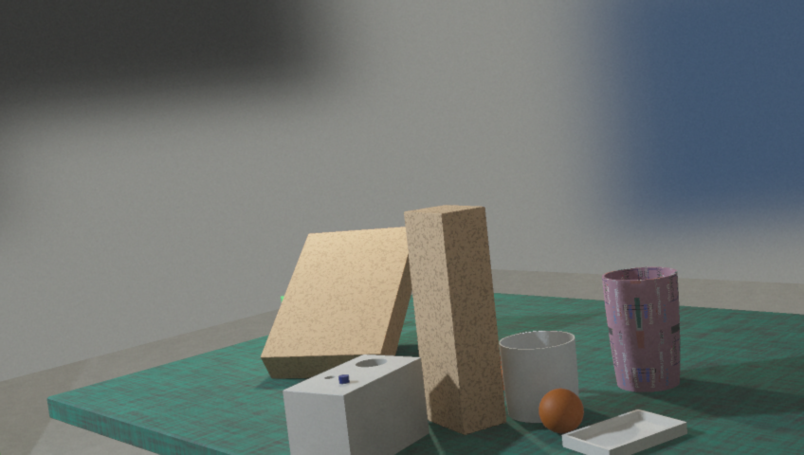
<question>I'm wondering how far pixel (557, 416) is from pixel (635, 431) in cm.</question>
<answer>approximately 7.3 centimeters</answer>
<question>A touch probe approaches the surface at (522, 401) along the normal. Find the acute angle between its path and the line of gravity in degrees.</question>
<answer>approximately 87 deg</answer>
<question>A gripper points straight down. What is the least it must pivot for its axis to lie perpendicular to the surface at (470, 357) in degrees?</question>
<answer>approximately 90 deg</answer>
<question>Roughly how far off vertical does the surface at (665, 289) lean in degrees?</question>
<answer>approximately 1 deg</answer>
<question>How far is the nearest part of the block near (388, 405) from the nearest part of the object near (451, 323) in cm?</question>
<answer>approximately 2.0 centimeters</answer>
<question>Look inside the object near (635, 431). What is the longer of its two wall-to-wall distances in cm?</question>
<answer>approximately 9.1 centimeters</answer>
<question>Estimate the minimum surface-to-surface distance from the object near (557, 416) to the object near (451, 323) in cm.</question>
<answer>approximately 4.8 centimeters</answer>
